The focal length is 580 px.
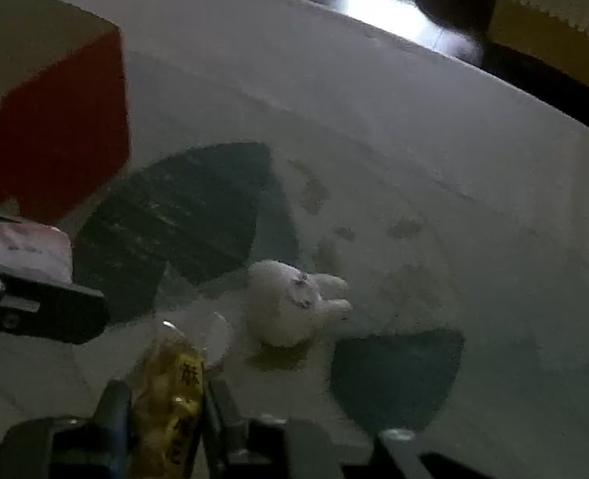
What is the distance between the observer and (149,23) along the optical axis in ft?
1.678

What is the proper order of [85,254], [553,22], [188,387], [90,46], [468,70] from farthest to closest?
1. [553,22]
2. [468,70]
3. [85,254]
4. [90,46]
5. [188,387]

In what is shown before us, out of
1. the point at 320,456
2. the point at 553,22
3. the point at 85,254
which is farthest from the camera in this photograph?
the point at 553,22

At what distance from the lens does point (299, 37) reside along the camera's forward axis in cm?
52.2

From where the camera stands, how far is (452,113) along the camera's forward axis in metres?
0.483

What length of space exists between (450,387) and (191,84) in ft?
0.994

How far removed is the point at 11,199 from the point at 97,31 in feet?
0.371

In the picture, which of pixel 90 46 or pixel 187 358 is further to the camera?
pixel 90 46

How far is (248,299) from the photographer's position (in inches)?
12.47

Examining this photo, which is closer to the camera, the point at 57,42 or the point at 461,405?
the point at 461,405

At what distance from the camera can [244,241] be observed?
1.180ft

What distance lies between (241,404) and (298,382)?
33 mm

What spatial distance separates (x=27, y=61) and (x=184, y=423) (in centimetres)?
33.9

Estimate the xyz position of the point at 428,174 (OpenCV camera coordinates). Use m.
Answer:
(0.101, -0.048, 0.427)

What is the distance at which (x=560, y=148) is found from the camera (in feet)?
1.580

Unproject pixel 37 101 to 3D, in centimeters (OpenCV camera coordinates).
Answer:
(-13.3, -7.4, 27.9)

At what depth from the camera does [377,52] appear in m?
0.526

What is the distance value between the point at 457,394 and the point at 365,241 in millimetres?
114

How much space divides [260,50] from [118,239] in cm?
24.3

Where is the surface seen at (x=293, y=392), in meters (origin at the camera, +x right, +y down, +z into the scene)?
(0.001, 0.080, 0.301)

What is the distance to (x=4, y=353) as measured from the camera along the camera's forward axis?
0.932 feet

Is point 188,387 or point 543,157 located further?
point 543,157

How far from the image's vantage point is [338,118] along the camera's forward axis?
0.451 m
